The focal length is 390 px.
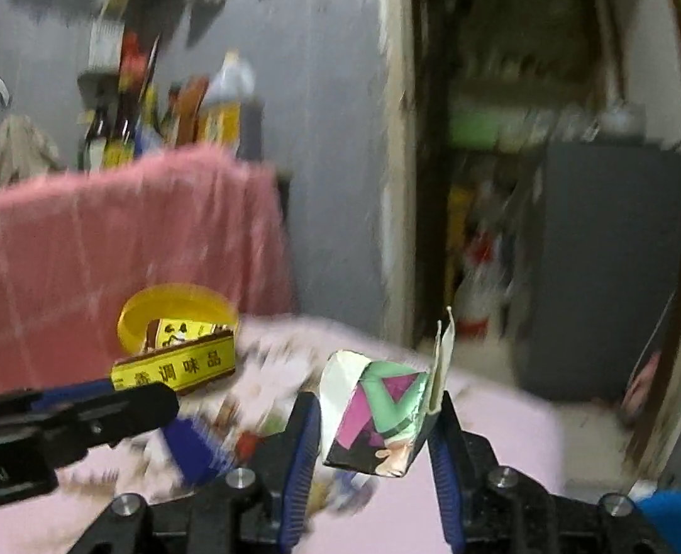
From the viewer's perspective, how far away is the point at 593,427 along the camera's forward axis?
94.1 cm

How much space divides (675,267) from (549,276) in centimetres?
43.9

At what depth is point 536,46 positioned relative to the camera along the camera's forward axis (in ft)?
5.106

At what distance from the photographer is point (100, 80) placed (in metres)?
0.803

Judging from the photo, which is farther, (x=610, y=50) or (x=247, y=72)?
(x=610, y=50)

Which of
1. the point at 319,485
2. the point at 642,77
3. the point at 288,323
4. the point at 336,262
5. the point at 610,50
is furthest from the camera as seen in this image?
the point at 610,50

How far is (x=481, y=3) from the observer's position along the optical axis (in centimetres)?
158.7

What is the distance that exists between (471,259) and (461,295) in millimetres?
167

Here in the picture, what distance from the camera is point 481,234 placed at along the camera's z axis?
158.4cm

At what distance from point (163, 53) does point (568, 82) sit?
1806mm

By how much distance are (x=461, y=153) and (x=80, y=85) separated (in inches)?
63.51

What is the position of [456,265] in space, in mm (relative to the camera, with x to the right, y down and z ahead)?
(507, -55, 1640)

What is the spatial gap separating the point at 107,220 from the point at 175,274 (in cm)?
13.7

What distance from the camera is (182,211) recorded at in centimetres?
51.1

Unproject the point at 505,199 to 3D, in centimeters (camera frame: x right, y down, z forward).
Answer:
(70.5, -34.3, 153.8)

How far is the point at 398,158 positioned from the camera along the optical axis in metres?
0.738

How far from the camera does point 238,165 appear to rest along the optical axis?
0.632 metres

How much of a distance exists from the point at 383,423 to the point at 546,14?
225.0 cm

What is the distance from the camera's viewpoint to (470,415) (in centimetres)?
33.5

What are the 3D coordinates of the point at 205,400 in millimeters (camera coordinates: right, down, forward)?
(-144, 127, 376)

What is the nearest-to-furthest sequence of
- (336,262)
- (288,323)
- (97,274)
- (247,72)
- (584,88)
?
(97,274) < (288,323) < (247,72) < (336,262) < (584,88)

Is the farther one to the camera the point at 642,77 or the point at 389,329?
the point at 642,77
